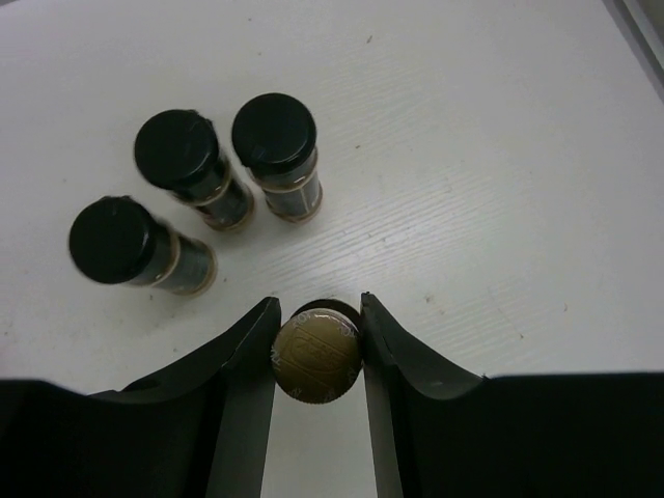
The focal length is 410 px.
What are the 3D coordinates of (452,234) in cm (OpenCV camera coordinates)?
(8.4, -1.3, 28.9)

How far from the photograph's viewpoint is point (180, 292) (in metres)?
0.262

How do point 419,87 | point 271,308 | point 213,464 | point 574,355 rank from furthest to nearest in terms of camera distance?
point 419,87
point 574,355
point 271,308
point 213,464

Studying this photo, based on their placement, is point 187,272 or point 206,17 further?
point 206,17

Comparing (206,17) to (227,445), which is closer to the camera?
(227,445)

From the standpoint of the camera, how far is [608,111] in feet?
1.000

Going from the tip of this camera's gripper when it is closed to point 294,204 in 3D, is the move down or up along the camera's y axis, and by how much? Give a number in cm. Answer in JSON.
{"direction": "up", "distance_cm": 4.9}

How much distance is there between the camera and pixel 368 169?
298 mm

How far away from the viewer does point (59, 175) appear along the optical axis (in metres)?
0.299

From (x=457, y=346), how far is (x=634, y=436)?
25.8 cm

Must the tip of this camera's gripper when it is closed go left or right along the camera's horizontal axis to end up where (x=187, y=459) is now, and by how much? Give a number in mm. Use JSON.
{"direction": "left", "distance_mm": 17}

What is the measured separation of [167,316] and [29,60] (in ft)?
0.765

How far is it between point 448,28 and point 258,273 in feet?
0.789

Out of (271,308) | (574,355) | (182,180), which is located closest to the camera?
(271,308)

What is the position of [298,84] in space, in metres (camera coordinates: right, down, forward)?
(-0.027, -0.128, 0.311)

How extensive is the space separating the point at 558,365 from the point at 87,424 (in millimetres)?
297

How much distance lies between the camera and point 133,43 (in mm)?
318

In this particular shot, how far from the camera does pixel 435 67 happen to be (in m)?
0.312

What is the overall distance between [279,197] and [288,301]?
8.0cm

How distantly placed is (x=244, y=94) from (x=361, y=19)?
111mm

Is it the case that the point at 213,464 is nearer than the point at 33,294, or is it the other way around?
the point at 213,464

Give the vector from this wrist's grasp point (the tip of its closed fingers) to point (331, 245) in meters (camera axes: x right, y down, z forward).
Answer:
(0.003, -0.024, 0.140)

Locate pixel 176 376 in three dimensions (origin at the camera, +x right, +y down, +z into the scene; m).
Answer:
(-0.031, 0.024, 0.079)

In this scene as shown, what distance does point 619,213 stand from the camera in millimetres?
291

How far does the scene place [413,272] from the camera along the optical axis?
0.935 feet

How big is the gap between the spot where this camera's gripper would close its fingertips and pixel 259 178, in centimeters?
8.9

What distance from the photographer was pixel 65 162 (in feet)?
0.987
